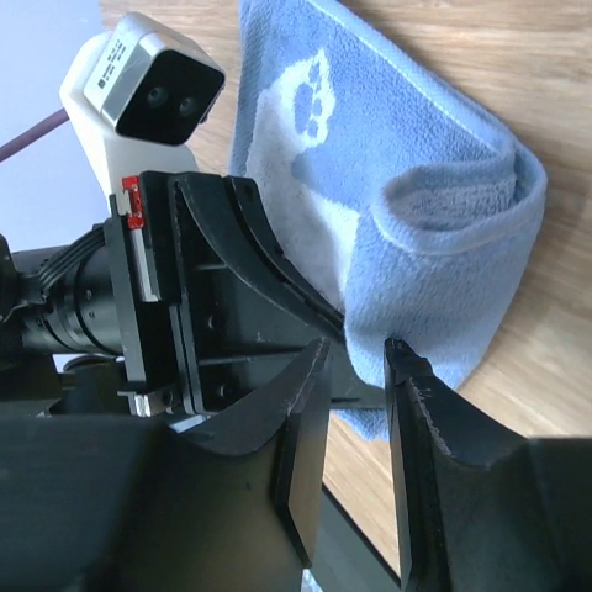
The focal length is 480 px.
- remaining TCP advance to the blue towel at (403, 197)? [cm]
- 2.0 centimeters
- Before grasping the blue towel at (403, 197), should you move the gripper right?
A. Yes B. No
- A
